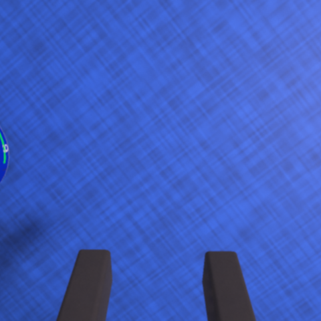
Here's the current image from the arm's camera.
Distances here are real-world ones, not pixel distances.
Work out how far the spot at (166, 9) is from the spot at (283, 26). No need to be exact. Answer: I get 0.08 m.
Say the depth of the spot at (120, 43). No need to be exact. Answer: Its depth is about 0.21 m.
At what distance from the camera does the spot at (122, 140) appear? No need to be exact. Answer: It's roughly 0.22 m from the lens.
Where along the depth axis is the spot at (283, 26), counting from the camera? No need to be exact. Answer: That's 0.20 m.
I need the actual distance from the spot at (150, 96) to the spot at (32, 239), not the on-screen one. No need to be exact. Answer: Just about 0.13 m.
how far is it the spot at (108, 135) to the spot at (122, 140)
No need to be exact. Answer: 0.01 m or so.
